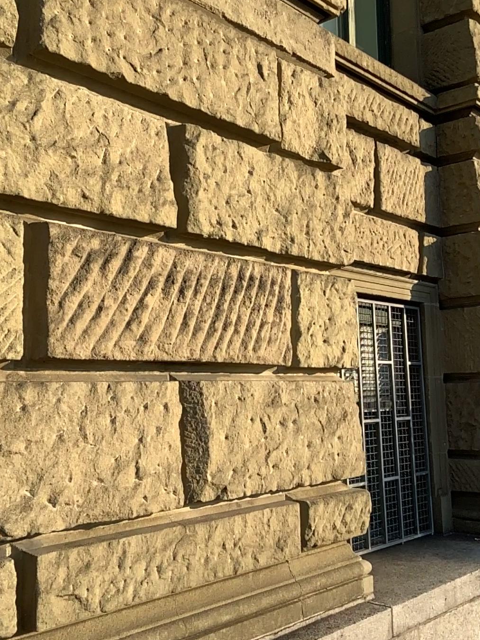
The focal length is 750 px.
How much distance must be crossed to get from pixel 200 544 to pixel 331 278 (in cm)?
143

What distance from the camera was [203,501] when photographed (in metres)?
2.85

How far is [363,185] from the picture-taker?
4507mm

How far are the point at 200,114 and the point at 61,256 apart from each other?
0.96 m

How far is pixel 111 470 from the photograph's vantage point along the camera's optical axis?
249 cm

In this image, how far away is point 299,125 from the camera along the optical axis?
3588 millimetres

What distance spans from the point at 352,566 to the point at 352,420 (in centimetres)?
65

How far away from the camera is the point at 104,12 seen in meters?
2.64

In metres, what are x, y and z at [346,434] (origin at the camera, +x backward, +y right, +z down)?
(-3.49, 0.49, 0.53)

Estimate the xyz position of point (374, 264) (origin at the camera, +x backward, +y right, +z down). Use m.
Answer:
(-4.60, 0.82, -0.34)

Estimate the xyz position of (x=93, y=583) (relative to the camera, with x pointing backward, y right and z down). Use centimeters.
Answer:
(-240, -46, 82)

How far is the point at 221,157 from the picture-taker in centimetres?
308

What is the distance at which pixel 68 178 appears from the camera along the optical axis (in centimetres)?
247

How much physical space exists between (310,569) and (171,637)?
2.61ft

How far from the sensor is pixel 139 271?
263 centimetres

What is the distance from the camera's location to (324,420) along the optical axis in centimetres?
337

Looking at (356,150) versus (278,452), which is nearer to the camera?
(278,452)

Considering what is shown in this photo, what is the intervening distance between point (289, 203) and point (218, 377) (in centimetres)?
95

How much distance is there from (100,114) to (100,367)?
0.87 m
